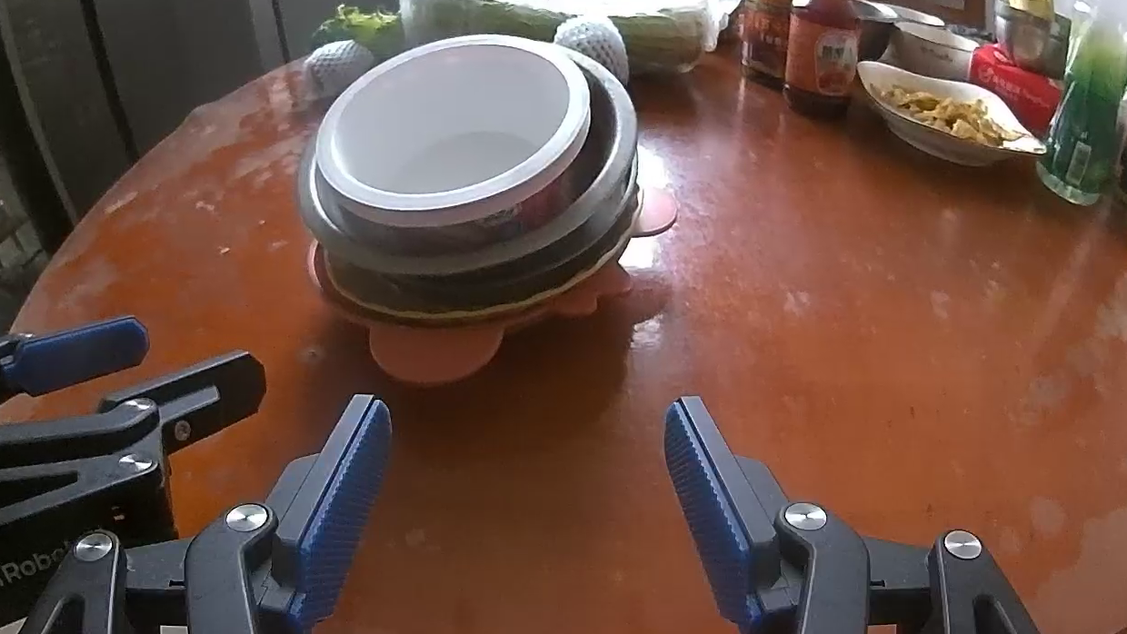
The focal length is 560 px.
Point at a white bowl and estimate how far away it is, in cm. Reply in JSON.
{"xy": [459, 128], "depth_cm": 26.7}
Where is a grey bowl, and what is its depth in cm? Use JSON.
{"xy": [611, 144], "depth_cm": 21.2}
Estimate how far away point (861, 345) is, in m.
0.213
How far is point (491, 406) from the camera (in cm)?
20.4
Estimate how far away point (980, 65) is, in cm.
39.5
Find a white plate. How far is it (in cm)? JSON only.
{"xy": [878, 74], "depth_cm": 42.4}
